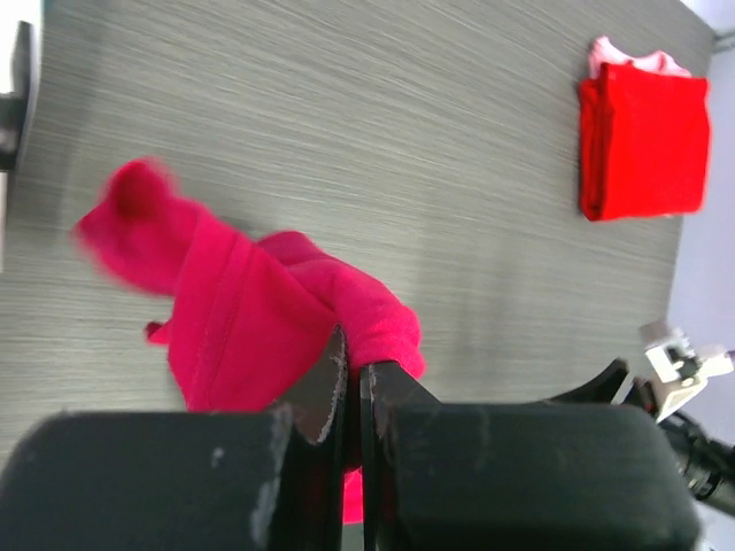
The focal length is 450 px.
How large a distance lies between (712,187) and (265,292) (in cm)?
90.6

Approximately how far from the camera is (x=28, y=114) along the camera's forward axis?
0.812 feet

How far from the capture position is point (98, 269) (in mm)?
343

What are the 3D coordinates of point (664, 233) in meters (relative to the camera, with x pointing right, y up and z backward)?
(0.497, 0.075, -0.750)

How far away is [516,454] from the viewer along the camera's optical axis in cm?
3.2

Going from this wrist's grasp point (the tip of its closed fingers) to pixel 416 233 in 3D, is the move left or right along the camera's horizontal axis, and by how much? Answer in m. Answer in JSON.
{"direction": "right", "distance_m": 0.055}

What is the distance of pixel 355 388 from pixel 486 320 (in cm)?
49.0

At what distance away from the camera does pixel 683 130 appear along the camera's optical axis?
65.1cm

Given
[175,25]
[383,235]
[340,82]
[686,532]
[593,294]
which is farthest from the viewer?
[593,294]

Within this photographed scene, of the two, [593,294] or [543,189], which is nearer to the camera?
[543,189]

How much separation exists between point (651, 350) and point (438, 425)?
401mm

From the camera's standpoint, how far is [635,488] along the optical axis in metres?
0.030

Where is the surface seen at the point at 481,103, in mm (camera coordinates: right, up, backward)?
(131, 202, -520)

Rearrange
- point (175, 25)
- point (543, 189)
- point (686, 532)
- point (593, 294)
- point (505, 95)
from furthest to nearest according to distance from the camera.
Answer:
point (593, 294)
point (543, 189)
point (505, 95)
point (175, 25)
point (686, 532)

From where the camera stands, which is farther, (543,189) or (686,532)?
(543,189)

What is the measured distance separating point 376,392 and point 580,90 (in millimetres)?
640

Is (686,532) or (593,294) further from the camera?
(593,294)

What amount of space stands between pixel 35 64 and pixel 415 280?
364 millimetres

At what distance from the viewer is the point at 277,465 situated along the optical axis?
0.104 ft

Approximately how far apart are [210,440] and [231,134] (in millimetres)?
391

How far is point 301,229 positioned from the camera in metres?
0.424

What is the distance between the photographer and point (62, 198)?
12.90 inches

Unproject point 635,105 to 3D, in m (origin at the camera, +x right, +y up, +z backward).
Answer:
(0.354, 0.230, -0.592)

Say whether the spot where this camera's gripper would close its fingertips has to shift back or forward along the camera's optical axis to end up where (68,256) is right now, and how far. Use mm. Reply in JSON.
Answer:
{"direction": "forward", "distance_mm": 183}

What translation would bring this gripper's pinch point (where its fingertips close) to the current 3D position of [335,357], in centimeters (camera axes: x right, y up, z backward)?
(-0.5, -0.1, 3.8)

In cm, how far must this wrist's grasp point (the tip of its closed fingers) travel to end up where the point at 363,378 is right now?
5.2

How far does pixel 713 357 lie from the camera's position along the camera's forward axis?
0.356 metres
